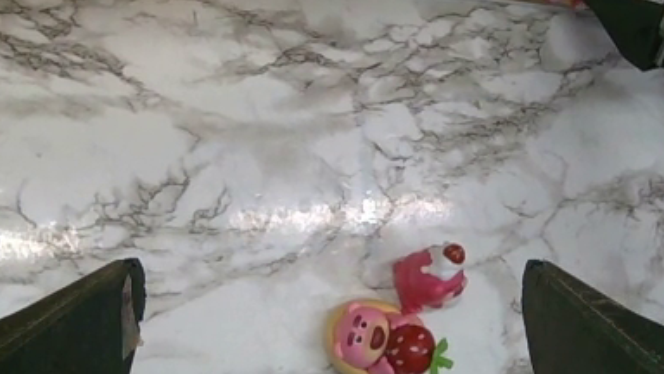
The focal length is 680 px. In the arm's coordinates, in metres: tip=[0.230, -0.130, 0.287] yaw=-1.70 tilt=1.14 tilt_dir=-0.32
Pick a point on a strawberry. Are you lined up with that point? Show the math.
Strawberry: pixel (414, 355)
Spot straight below the gripper: (167, 323)
Offset right in the picture: about 0.135 m
Offset up in the picture: about -0.019 m
Picture right, in the arm's axes = (cos(yaw), sin(yaw)) = (cos(-1.70), sin(-1.70)) = (-0.129, -0.992)
Picture up, in the arm's axes = (-sin(yaw), cos(yaw)) = (0.992, -0.129)
Move = offset right * picture right + offset up * picture up = 0.135 * (-0.129, -0.992) + (-0.019) * (0.992, -0.129) = (-0.036, -0.131) m
Goal = tip + move = (0.230, -0.130) + (-0.036, -0.131) = (0.194, -0.261) m
Distance to move = sqrt((-0.036)^2 + (-0.131)^2) = 0.136 m
Lined up (within 0.02 m)? 0.136 >= 0.02, so no
